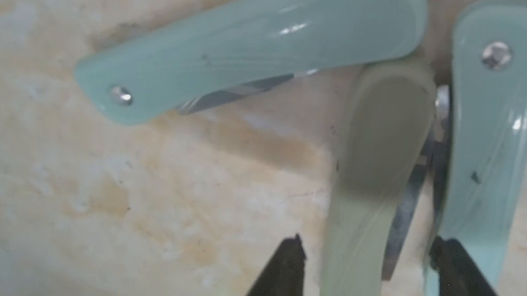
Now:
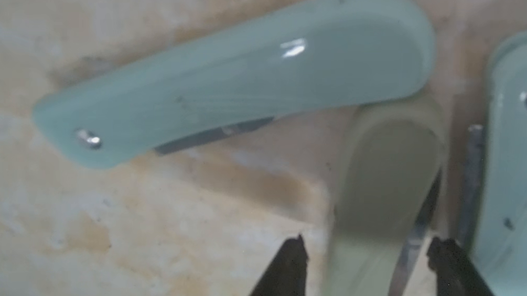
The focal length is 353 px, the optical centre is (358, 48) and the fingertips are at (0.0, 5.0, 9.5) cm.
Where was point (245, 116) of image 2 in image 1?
[264, 73]
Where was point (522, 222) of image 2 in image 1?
[487, 176]
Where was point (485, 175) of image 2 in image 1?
[453, 129]
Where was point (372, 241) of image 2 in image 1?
[370, 198]
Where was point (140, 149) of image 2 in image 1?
[167, 104]
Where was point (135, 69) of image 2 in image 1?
[167, 31]
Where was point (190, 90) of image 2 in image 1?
[215, 49]
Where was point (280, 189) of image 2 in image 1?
[288, 151]
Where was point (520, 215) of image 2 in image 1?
[485, 168]
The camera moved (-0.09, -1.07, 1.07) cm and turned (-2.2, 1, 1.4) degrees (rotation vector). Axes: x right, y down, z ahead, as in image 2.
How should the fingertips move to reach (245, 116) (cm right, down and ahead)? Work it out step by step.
In image 1: (264, 73)
Lens distortion: small
With the camera's turn undone = (264, 73) rotated by (2.2, -1, -1.4) degrees = (258, 62)
Disparity in y = 62 - 116 = -54 px
Pixels from centre = 62 - 48 = 14 px
Depth = (focal length * move down - pixels from centre * move ahead) / disparity = (353 * (-1.07) - 14 * 1.07) / (-54) = (-377.71 - 14.98) / (-54) = -392.69 / (-54) = 7.3 cm
Right of the camera = (x - centre x) * depth / focal length = (245 - 358) * 7.3 / 353 = -2.3 cm
Down from the camera = (y - centre y) * depth / focal length = (116 - 48) * 7.3 / 353 = 1.4 cm
From the fingertips = (right, down, depth) - fingertips = (-2.3, 1.4, 7.3) - (0.0, 5.0, 9.5) = (-2.3, -3.6, -2.2) cm
Between the fingers? no
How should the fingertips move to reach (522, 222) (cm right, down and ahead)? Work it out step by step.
In image 1: (487, 176)
Lens distortion: small
With the camera's turn undone = (487, 176) rotated by (2.2, -1, -1.4) degrees = (481, 157)
Disparity in y = 157 - 222 = -65 px
Pixels from centre = 157 - 48 = 109 px
Depth = (focal length * move down - pixels from centre * move ahead) / disparity = (353 * (-1.07) - 109 * 1.07) / (-65) = (-377.71 - 116.63) / (-65) = -494.34 / (-65) = 7.6 cm
Right of the camera: about 3.5 cm
Down from the camera: about 3.5 cm
From the fingertips = (right, down, depth) - fingertips = (3.5, 3.5, 7.6) - (0.0, 5.0, 9.5) = (3.5, -1.5, -1.9) cm
Between the fingers? no
